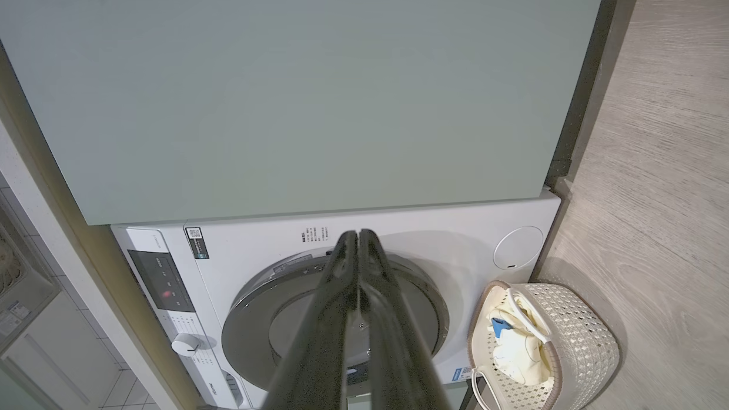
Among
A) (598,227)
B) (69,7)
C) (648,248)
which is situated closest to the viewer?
(69,7)

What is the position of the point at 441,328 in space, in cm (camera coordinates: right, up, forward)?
(16.6, -26.6, 62.2)

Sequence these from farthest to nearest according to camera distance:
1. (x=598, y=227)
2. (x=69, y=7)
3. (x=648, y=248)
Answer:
(x=598, y=227)
(x=648, y=248)
(x=69, y=7)

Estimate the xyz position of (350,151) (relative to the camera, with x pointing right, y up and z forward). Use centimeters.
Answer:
(-2.3, 8.0, 43.9)

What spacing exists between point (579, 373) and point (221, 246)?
0.61 m

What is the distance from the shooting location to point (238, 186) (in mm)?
435

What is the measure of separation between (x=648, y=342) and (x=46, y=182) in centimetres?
92.1

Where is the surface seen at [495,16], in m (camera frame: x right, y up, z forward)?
(0.178, 0.256, 0.383)

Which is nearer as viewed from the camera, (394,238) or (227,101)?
(227,101)

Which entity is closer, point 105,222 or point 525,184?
point 105,222

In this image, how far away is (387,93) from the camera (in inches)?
16.06

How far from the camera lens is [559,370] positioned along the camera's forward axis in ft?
1.40

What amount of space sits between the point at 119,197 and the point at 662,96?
806mm

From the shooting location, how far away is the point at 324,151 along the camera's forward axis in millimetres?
433

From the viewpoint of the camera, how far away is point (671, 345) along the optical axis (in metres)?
0.39

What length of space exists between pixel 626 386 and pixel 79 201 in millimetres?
911

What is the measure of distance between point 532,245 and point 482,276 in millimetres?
119

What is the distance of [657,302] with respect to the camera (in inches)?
16.30

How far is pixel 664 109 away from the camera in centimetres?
39.3

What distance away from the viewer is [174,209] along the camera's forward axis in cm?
43.7

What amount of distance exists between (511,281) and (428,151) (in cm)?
38.4

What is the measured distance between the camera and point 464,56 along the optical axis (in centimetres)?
40.1
